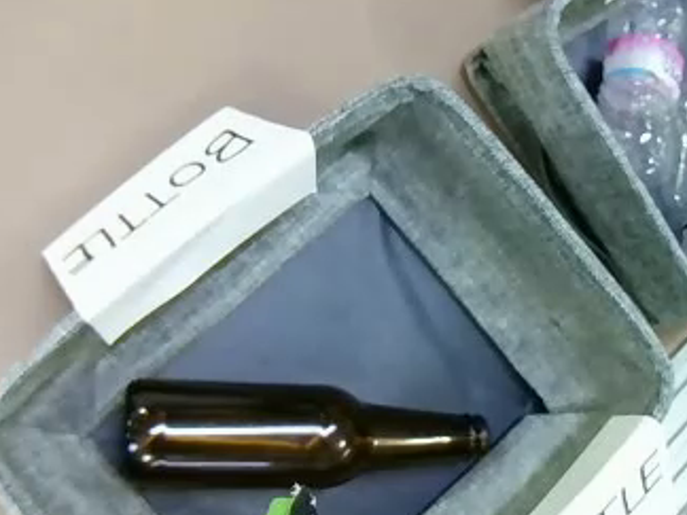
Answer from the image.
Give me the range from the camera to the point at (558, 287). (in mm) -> 399 millimeters
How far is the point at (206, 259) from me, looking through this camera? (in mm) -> 372 millimeters
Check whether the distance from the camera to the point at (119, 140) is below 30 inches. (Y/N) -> Y
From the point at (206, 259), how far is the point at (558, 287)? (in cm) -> 18.4 centimeters
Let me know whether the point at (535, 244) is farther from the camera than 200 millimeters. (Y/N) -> Y
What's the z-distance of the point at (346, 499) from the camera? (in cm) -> 41.9 centimeters
